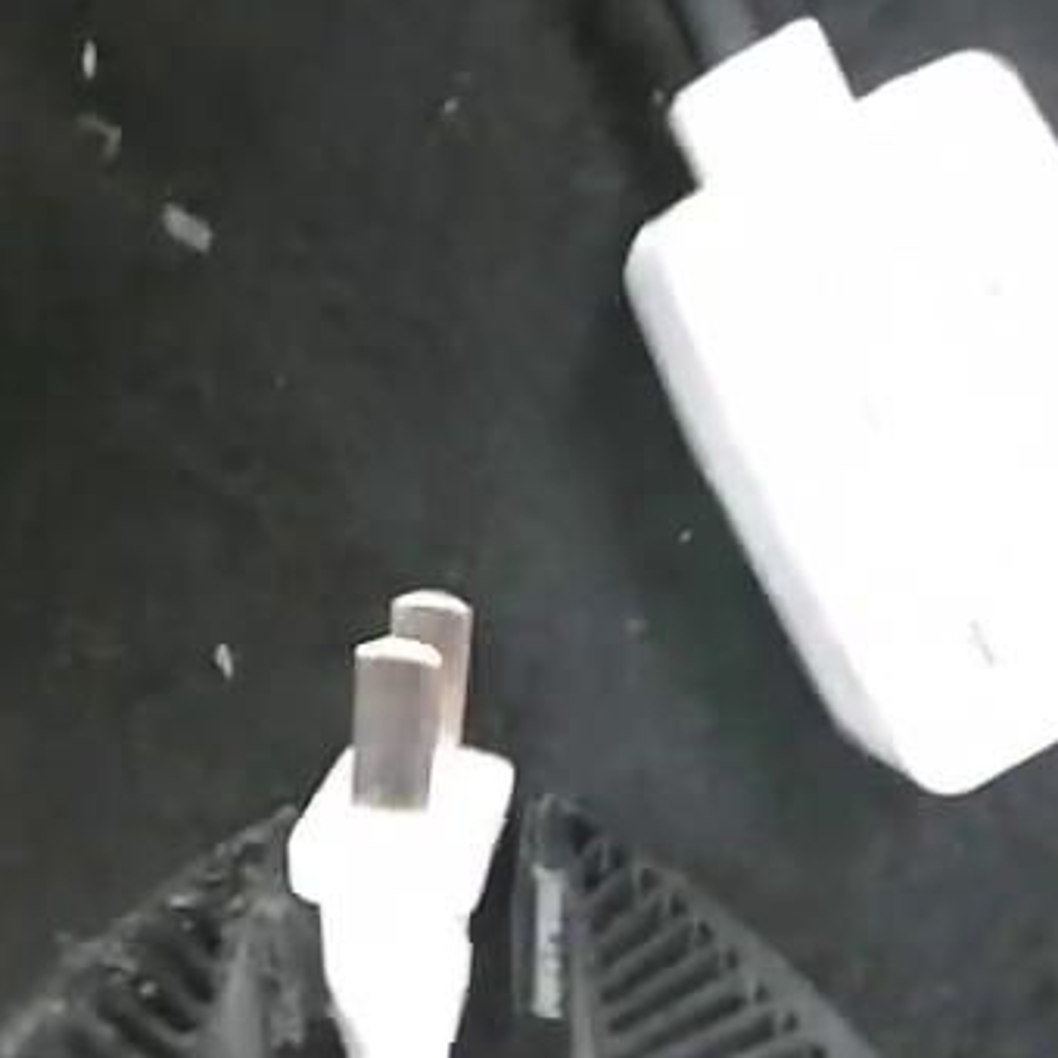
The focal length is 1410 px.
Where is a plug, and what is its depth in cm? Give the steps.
Pixel: (396, 832)
Opposite edges: (292, 883), (470, 914)
Size in the image = √((470 − 292)² + (914 − 883)²) = 181 px
True size ≈ 1.4 cm
Depth = focal length × true size ÷ size in the image = 1410 × 1.4 ÷ 181 = 10.9 cm
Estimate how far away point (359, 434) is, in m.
0.12
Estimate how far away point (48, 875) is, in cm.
12.1
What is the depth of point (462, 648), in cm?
11.5
